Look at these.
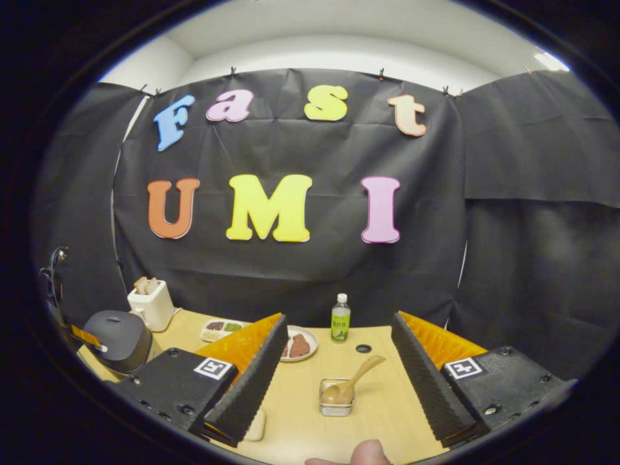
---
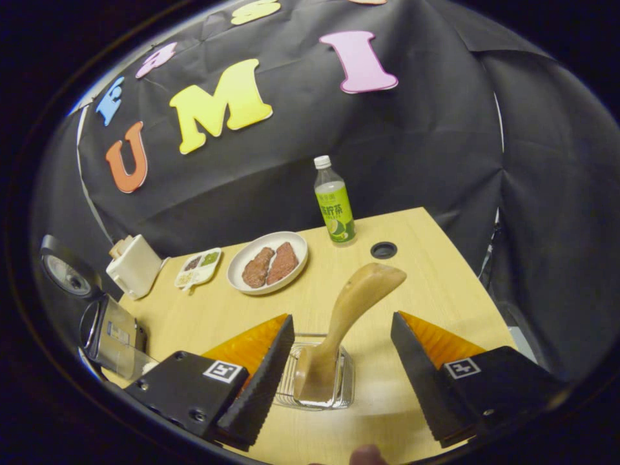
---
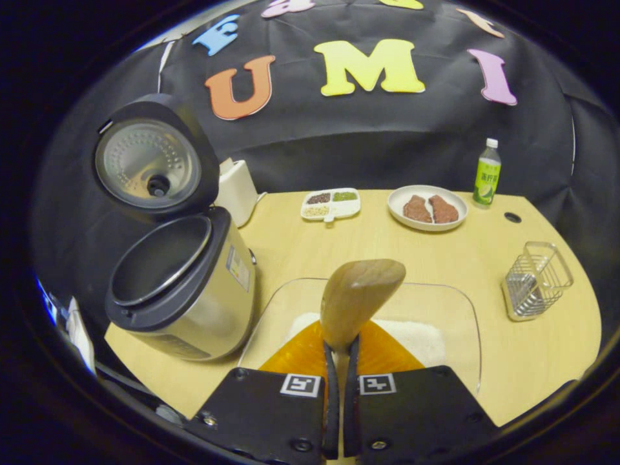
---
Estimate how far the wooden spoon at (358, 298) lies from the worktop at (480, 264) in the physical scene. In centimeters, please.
35.7 cm.
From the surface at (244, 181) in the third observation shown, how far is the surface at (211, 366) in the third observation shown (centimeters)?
52.5 cm.
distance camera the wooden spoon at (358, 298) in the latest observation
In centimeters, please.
7.9 cm.
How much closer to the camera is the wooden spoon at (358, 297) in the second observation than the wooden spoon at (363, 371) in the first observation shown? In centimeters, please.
20.6 cm.
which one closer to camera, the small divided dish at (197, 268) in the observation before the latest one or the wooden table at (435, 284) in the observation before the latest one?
The wooden table.
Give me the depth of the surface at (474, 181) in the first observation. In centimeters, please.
73.4 cm.
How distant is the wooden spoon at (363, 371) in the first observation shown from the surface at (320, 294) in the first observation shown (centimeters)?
52.9 cm.
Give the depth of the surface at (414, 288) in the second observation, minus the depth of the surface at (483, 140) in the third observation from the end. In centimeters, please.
-36.2 cm.
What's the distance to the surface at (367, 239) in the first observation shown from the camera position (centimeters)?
83.0 cm.
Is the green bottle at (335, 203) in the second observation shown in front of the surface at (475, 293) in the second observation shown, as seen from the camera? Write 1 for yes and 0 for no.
0
